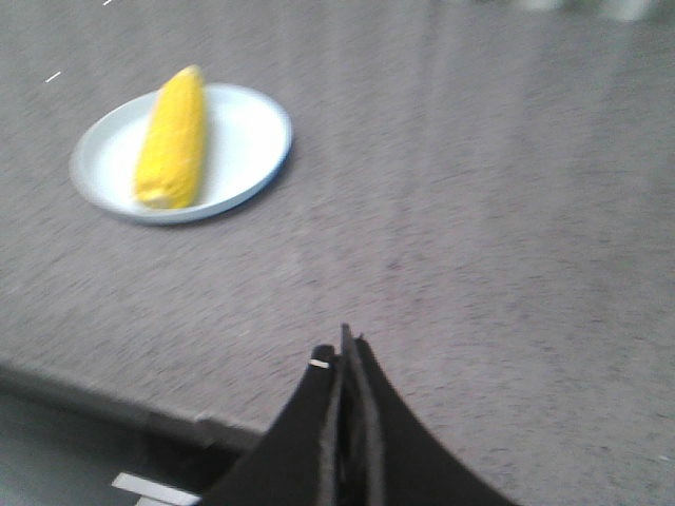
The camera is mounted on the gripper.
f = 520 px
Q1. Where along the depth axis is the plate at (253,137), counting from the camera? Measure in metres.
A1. 0.504

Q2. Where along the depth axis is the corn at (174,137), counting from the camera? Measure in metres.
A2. 0.430

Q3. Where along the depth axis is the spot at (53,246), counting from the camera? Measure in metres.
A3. 0.411

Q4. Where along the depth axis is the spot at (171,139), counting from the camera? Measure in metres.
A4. 0.427

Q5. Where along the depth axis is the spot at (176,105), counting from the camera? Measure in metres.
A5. 0.460

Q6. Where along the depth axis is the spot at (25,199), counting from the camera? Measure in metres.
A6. 0.448

